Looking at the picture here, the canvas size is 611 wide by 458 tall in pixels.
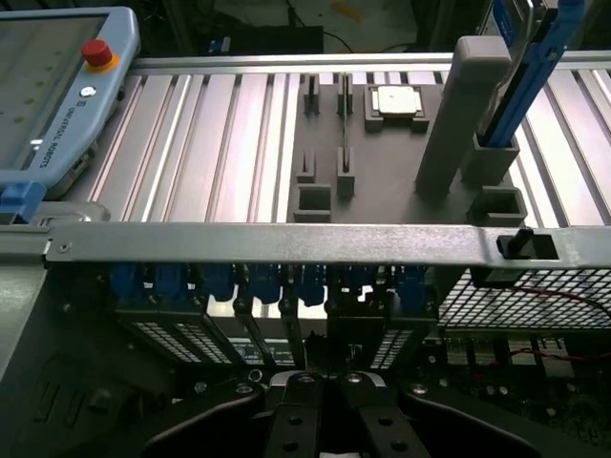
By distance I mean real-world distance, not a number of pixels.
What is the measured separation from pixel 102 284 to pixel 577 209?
381 mm

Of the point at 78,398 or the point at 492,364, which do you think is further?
the point at 492,364

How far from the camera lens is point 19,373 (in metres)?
0.125

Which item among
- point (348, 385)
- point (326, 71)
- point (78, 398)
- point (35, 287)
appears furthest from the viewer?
point (326, 71)

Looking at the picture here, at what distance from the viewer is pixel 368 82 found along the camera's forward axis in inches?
17.51

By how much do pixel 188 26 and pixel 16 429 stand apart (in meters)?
1.589

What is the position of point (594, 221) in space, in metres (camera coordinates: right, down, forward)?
(0.257, -0.010, 0.330)

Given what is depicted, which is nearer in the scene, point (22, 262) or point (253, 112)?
point (22, 262)

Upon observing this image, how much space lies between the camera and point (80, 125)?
1.211ft

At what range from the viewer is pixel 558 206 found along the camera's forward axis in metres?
0.341

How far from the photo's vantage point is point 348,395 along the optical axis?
0.098m

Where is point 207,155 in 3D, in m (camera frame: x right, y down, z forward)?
(-0.101, -0.082, 0.392)

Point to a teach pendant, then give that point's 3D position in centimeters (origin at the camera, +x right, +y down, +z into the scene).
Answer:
(57, 91), at (-27.0, -15.6, 40.6)

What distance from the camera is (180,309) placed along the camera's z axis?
166 millimetres

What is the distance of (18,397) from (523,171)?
40.9cm

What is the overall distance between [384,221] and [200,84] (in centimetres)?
28.7

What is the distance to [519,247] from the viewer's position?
0.127 meters

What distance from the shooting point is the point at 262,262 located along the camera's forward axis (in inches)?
5.18
